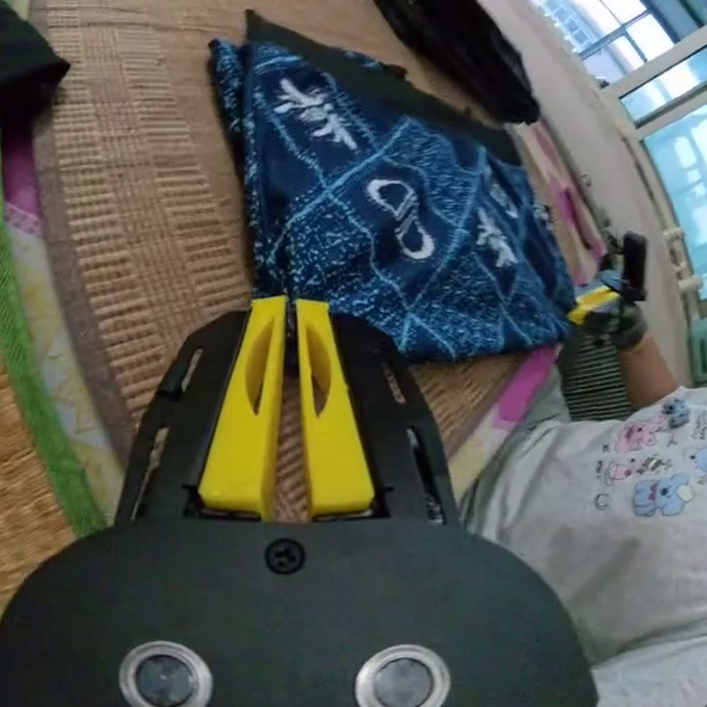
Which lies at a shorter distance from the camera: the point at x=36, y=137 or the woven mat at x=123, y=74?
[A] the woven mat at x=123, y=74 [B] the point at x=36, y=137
[B]
